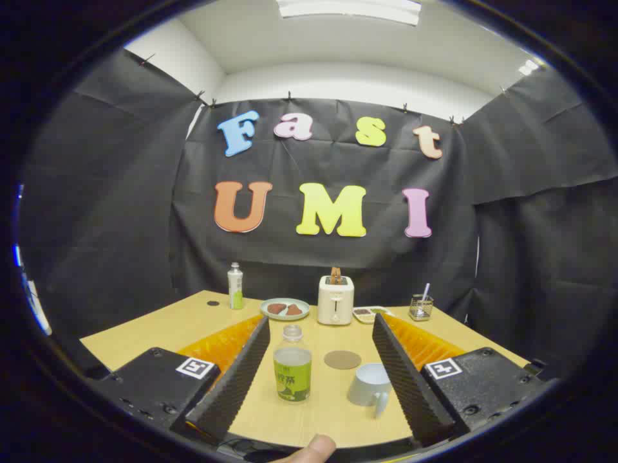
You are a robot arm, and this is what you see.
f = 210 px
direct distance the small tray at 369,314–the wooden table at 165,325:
73.6 centimeters.
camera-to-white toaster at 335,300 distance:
65.7 centimeters.
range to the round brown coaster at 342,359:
40.5 centimeters.
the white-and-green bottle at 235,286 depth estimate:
72.5 centimeters.
